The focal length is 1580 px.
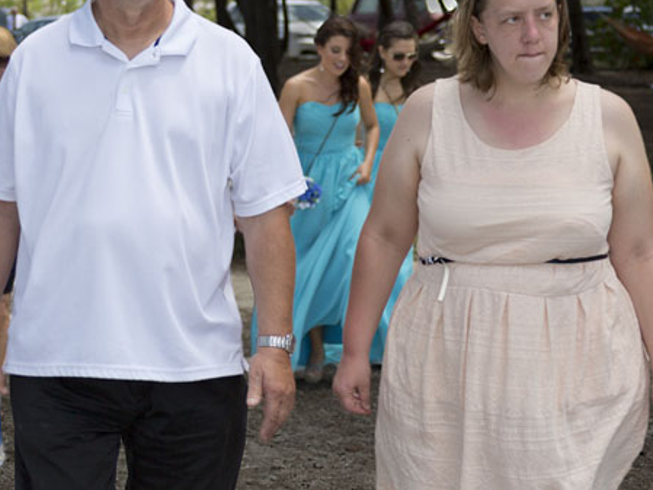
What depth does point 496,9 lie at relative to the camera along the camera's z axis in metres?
3.37

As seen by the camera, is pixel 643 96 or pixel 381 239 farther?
pixel 643 96

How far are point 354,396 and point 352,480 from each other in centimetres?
224

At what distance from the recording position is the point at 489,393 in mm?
3305

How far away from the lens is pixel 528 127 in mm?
3418

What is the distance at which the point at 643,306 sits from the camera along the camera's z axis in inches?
137

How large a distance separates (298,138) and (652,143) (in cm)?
1216

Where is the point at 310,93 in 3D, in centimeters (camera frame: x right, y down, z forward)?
(-8, -80, 839)

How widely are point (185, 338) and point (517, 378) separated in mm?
691

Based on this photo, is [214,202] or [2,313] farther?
[2,313]

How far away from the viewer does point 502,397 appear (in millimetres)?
3296

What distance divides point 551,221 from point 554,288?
5.6 inches

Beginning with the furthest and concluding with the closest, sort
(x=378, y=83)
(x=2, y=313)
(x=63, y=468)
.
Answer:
1. (x=378, y=83)
2. (x=2, y=313)
3. (x=63, y=468)

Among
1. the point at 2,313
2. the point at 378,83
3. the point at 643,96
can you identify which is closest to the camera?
the point at 2,313

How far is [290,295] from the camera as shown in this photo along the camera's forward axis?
11.1 feet

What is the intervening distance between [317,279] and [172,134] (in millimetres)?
4727

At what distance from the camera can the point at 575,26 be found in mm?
28601

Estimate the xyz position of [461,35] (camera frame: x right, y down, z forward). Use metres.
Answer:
(0.30, -0.46, 3.47)

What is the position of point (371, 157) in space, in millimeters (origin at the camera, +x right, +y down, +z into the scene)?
(244, -472, 8554)

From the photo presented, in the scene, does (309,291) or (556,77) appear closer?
(556,77)

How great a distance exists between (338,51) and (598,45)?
88.0ft

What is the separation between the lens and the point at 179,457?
10.9 feet

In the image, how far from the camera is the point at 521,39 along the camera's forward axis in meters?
3.35
